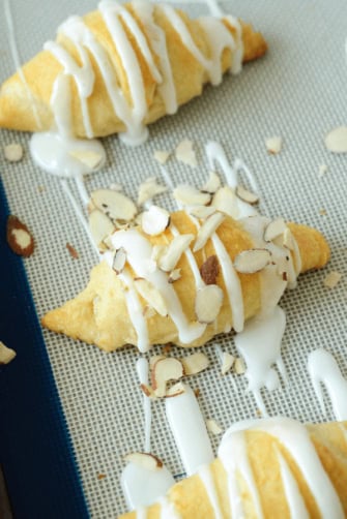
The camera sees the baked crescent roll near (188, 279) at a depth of 50.3 cm.
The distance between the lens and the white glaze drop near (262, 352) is 52.3 cm.
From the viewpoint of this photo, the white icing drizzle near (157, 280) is 49.9 cm away.
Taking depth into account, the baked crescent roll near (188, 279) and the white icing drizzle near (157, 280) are 1.2 cm apart.
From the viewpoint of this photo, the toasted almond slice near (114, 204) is 55.4 cm away.
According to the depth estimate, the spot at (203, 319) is 50.5 cm from the camera.
